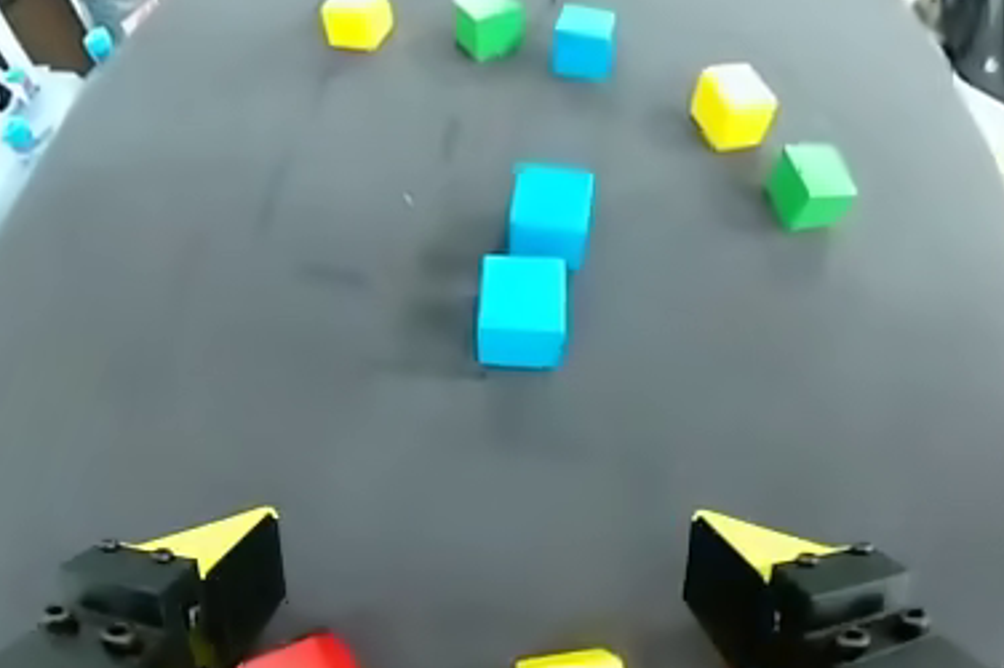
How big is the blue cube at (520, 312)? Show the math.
Actual span ≈ 4.0 cm
Opposite edges: (520, 257), (520, 367)
Span in the image = 367 − 257 = 110 px
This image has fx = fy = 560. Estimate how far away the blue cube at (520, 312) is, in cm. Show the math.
Distance from the camera = focal length × actual span ÷ span in the image = 560 × 4.0 ÷ 110 = 20.4 cm
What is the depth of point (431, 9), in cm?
33.2
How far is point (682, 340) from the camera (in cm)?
21.7
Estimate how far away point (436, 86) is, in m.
0.292
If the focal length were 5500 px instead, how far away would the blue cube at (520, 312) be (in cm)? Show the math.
Distance from the camera = focal length × actual span ÷ span in the image = 5500 × 4.0 ÷ 110 = 200.0 cm
